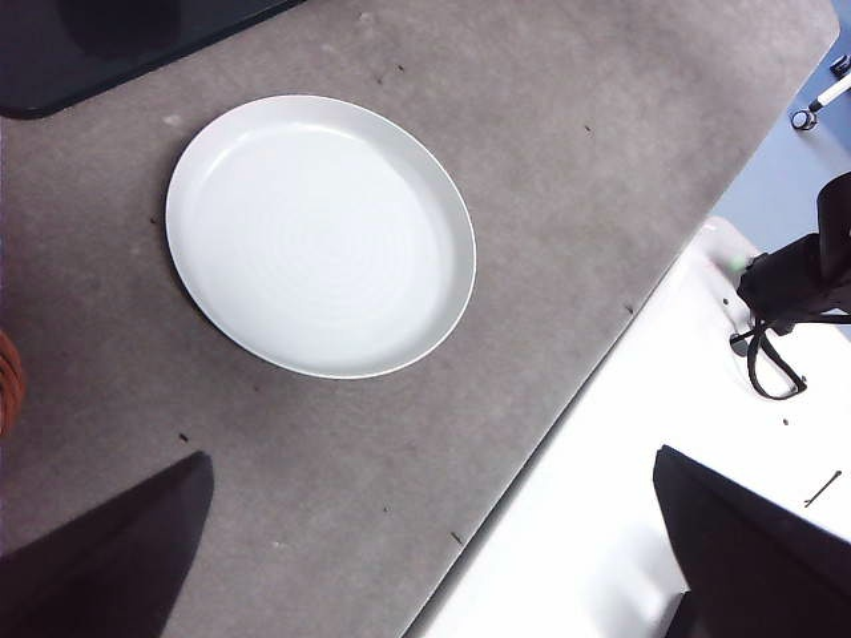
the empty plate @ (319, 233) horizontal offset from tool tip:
7.3 cm left
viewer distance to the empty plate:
37.6 cm
